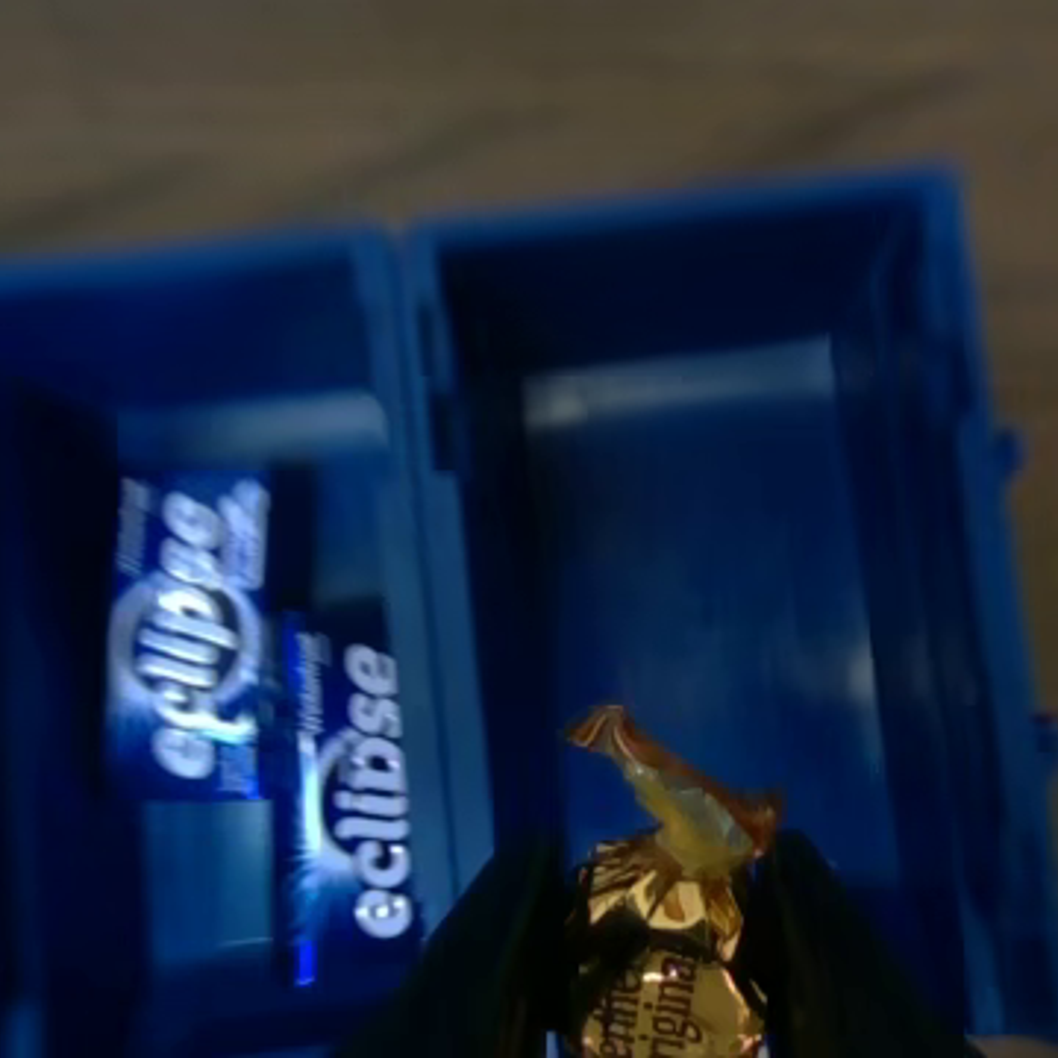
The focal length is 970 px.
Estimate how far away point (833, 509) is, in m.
0.244
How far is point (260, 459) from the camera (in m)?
0.239
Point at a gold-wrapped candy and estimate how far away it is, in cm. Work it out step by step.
Position in the image: (677, 1003)
Opposite edges: (580, 881), (745, 881)
Size in the image = 745 − 580 = 165 px
Real size ≈ 1.4 cm
Depth = focal length × real size ÷ size in the image = 970 × 1.4 ÷ 165 = 8.2 cm
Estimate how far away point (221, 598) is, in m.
0.212
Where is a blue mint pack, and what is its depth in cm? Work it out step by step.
Position in the image: (195, 512)
Opposite edges: (185, 798), (190, 472)
Size in the image = √((190 − 185)² + (798 − 472)²) = 326 px
Real size ≈ 7.2 cm
Depth = focal length × real size ÷ size in the image = 970 × 7.2 ÷ 326 = 21.4 cm
